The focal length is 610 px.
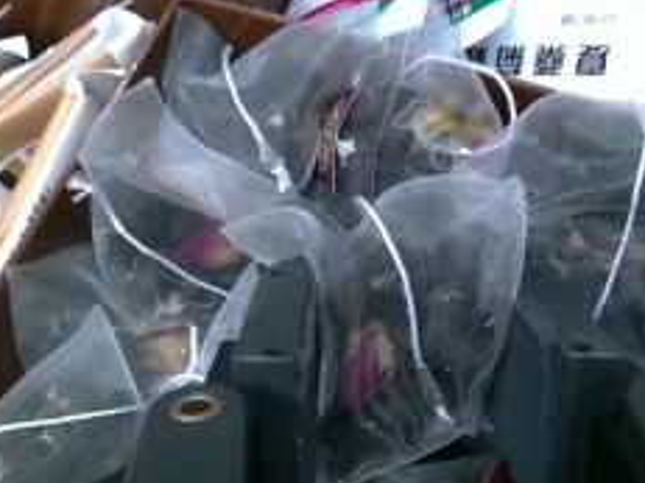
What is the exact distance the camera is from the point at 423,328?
8.2cm

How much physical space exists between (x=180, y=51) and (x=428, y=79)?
53 millimetres

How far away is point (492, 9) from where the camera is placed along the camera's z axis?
128mm

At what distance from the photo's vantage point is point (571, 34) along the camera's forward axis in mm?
135

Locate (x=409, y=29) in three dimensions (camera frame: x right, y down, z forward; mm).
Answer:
(17, -42, 121)

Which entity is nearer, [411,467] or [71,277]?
[411,467]

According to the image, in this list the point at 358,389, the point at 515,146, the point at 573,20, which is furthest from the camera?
the point at 573,20

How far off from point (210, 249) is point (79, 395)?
0.033m

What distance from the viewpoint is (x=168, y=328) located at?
0.110 metres

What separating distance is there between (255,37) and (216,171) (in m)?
0.036

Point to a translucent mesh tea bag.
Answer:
[414,325]

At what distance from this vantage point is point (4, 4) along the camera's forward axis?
155mm

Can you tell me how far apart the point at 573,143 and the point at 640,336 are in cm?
3.6

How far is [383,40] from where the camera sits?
0.390 feet

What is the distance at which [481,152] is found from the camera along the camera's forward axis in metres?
0.109

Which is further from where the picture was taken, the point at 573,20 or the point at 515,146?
the point at 573,20

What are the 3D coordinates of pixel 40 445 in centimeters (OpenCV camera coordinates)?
(-4.5, 3.3, 9.8)

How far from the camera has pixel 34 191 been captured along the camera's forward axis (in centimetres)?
11.8
